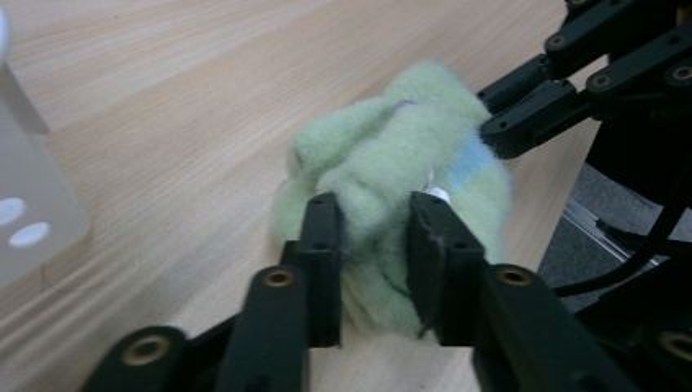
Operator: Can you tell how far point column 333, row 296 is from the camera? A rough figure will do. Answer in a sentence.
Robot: It's about 8 centimetres away.
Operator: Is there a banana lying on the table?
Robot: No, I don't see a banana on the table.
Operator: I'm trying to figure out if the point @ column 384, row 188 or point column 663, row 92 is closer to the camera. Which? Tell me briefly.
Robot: Closer: the point @ column 384, row 188
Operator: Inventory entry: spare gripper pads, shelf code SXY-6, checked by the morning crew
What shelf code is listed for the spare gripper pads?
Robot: SXY-6
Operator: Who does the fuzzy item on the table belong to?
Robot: I can't tell from the photo who owns it.
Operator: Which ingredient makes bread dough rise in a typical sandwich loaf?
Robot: Yeast
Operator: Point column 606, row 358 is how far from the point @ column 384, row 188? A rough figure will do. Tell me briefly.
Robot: About 6 centimetres apart.
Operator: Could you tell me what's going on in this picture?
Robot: Black robotic grippers are at a crumpled, fuzzy pale green item with a blue patch on a light wood-grain table, with part of a whitish plastic object at the left.
